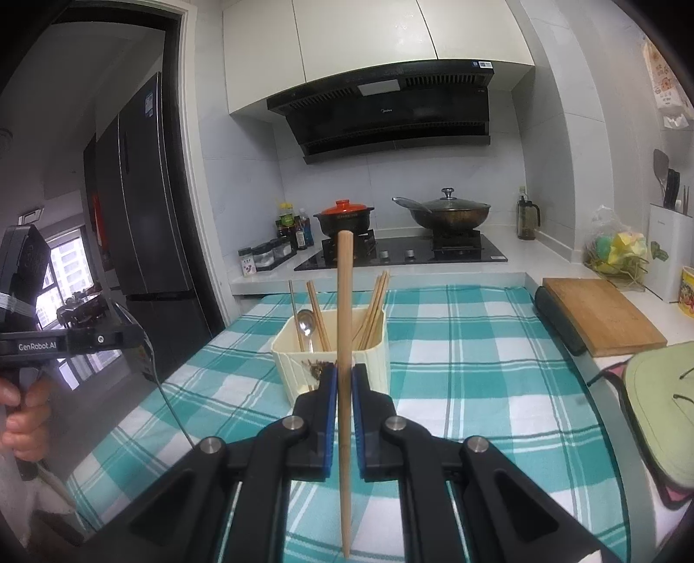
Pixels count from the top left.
* **lens-to-spot at (240, 270) distance (millimeters):** 1016
* **camera range to the spot at (388, 497) (millimeters):** 240
* **3D dist the spot at (240, 270) to the spot at (443, 215) (millimeters):** 793
* **camera-nearest of the spot at (286, 173) and the spot at (451, 429):** spot at (451, 429)
* **camera-to-spot at (443, 215) distance (millimeters):** 804
